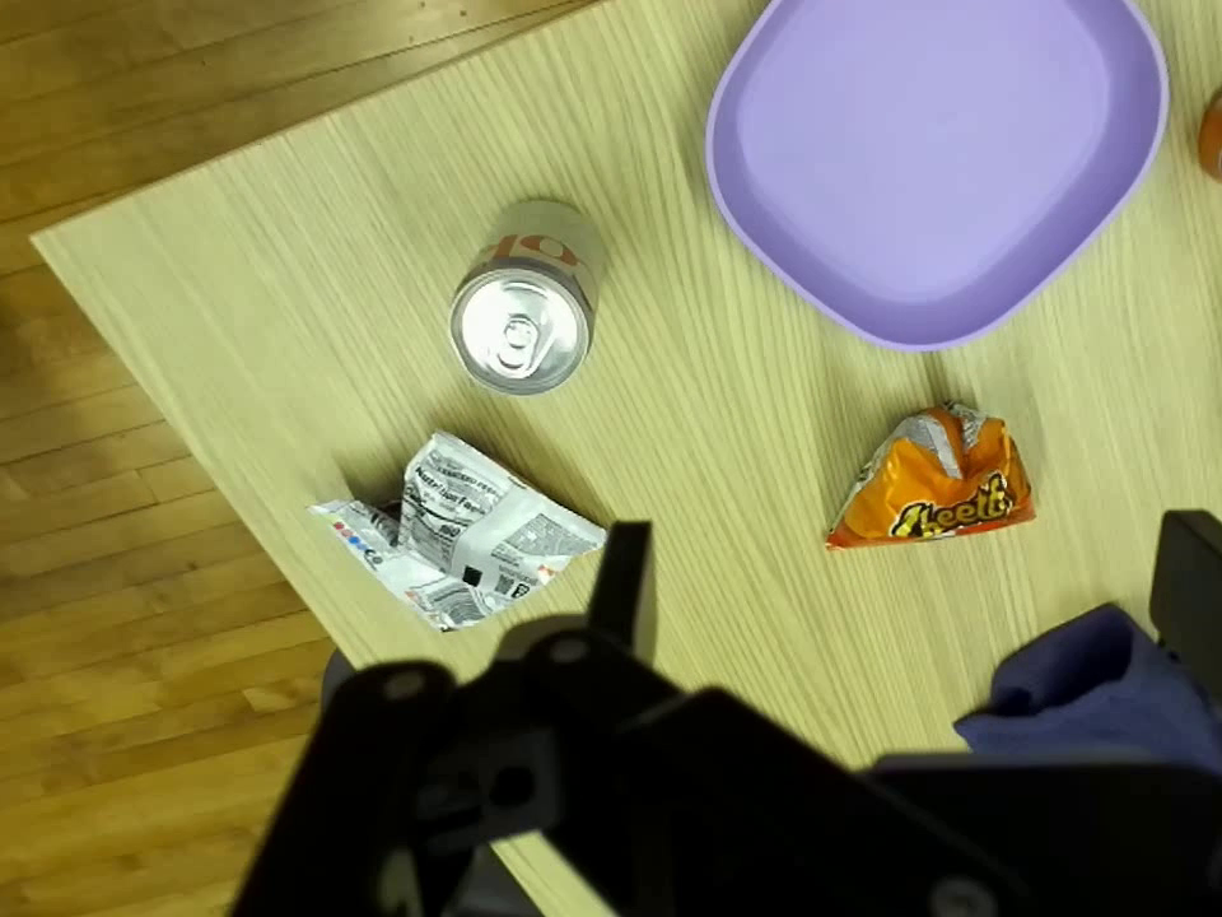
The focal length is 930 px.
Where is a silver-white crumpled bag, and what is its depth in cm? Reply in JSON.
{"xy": [469, 535], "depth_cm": 50.0}
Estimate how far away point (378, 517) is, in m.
0.481
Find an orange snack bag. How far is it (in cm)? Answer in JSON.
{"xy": [938, 476], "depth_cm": 45.2}
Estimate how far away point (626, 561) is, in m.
0.141
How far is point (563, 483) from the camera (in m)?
0.520
